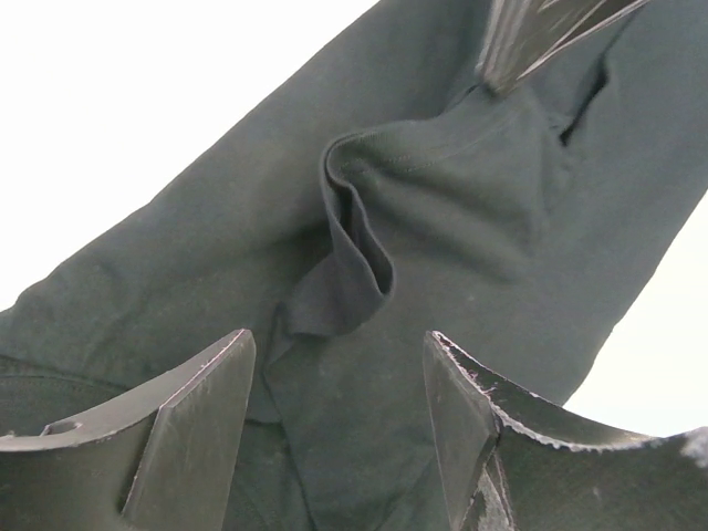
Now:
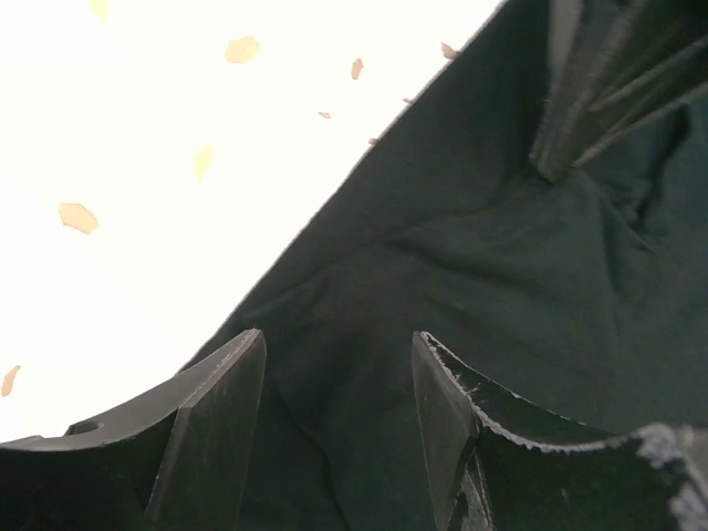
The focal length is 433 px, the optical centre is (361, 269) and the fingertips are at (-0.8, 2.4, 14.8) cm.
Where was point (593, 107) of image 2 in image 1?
[536, 9]
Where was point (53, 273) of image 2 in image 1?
out of view
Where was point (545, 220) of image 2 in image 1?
[491, 135]
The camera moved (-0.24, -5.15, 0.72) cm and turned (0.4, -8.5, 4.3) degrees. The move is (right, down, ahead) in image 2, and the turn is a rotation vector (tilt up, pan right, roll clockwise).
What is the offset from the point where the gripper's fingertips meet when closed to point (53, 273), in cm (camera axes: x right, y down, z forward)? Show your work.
Same point in image 1: out of view, so can't triangulate
Estimated depth ≈ 19.1 cm
Right of the camera ≈ -13.8 cm
Down from the camera ≈ 0.2 cm
Offset = (right, down, depth) - fingertips = (-13.8, 0.2, 19.1) - (-0.8, 2.4, 14.8) = (-13.0, -2.2, 4.3) cm
Between the fingers? no
